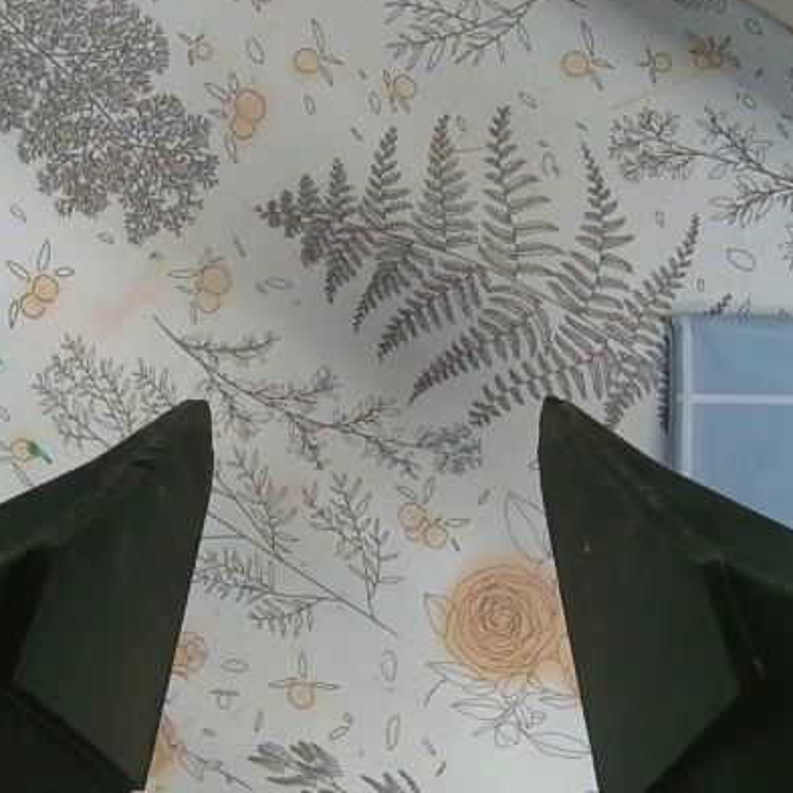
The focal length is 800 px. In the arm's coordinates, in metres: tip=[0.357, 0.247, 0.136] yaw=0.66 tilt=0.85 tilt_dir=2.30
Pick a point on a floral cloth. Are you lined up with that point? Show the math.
Floral cloth: at (333, 132)
Where the gripper would land, going straight down: (407, 364)
Gap right in the image ≈ -0.025 m
Gap up in the image ≈ 0.077 m
Image right, in the arm's axes = (cos(yaw), sin(yaw)) = (cos(0.66), sin(0.66)) = (0.790, 0.613)
Image up, in the arm's axes = (-sin(yaw), cos(yaw)) = (-0.613, 0.790)
Move = gap right × image right + gap up × image up = -0.025 × (0.790, 0.613) + 0.077 × (-0.613, 0.790) = (-0.067, 0.046) m
New position = tip + move = (0.357, 0.247) + (-0.067, 0.046) = (0.290, 0.293) m
Length of the move = √((-0.067)² + 0.046²) = 0.081 m
Lined up (within 0.02 m)? 0.081 ≥ 0.02, so no
